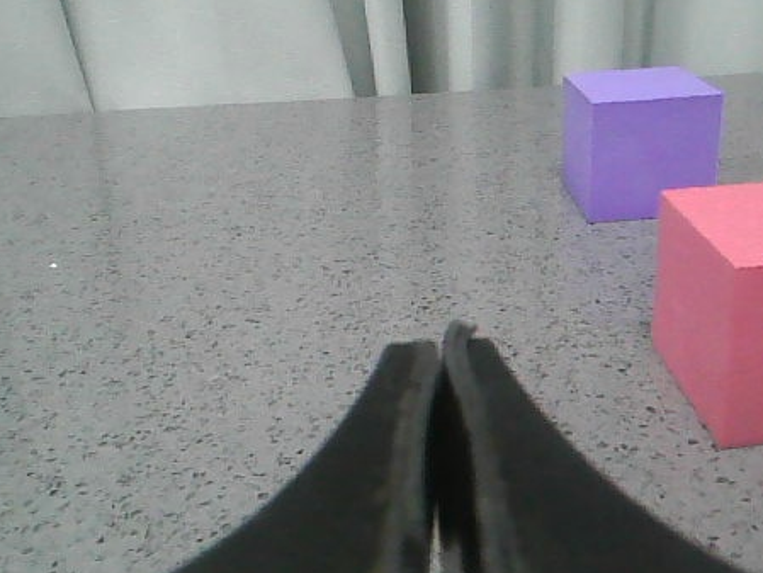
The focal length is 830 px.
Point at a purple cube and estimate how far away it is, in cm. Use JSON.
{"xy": [641, 128], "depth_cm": 38.1}
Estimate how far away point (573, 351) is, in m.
0.293
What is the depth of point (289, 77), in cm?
63.9
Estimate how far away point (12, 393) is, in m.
0.288
